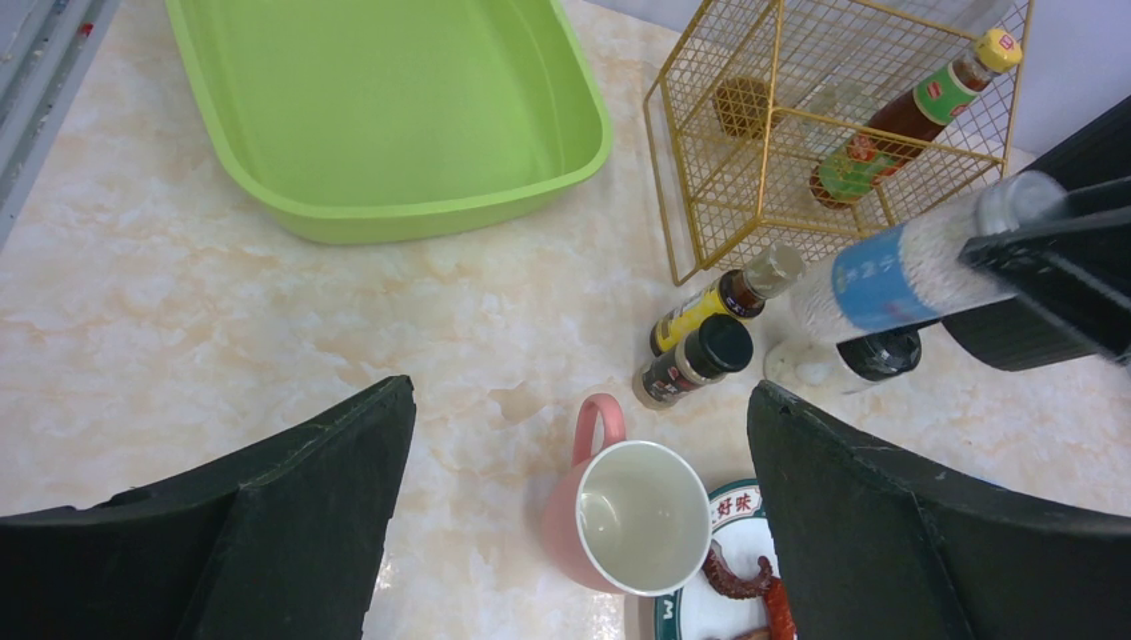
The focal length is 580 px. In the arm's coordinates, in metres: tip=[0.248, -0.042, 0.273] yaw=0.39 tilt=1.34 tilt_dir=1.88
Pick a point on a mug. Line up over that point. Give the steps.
Mug: pixel (626, 519)
Going straight down, the gripper lands at: (437, 519)
Gap right in the image ~ 0.121 m
Gap up in the image ~ 0.003 m
Image right, in the arm's axes = (cos(yaw), sin(yaw)) = (cos(0.39), sin(0.39)) = (0.925, 0.380)
Image up, in the arm's axes = (-sin(yaw), cos(yaw)) = (-0.380, 0.925)
Move = gap right * image right + gap up * image up = 0.121 * (0.925, 0.380) + 0.003 * (-0.380, 0.925) = (0.111, 0.049) m
Goal = tip + move = (0.248, -0.042) + (0.111, 0.049) = (0.359, 0.007) m
Distance to move = sqrt(0.111**2 + 0.049**2) = 0.121 m
Lined up already (within 0.02 m)? 0.121 >= 0.02, so no
